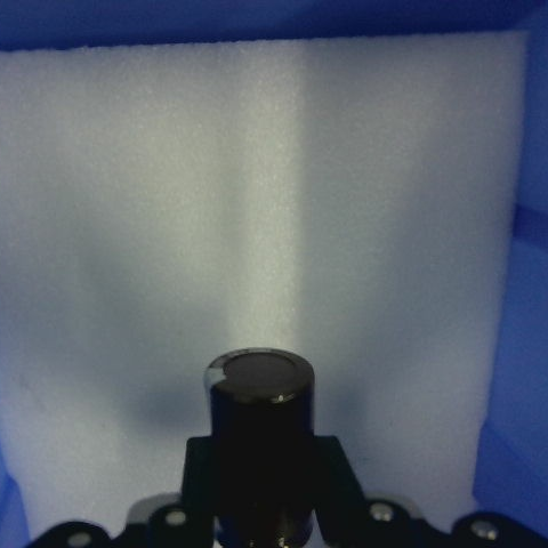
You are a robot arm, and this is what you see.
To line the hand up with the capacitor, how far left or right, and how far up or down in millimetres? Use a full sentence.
Aligning the claw with the capacitor in the gripper's frame takes 2 mm left and 24 mm up.
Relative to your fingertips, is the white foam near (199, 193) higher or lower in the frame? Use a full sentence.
The white foam near (199, 193) is higher in the frame.
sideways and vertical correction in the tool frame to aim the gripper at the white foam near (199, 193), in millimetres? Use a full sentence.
In the gripper's own frame, pointing the fingers straight at the white foam near (199, 193) calls for a shift of 20 mm left and 84 mm up.
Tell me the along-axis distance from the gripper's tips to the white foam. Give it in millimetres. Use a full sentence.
In the gripper's forward direction, the gap from the tips to the white foam measures 27 mm.
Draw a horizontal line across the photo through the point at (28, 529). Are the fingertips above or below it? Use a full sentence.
The fingertips appear above the point at (28, 529) in the photo.
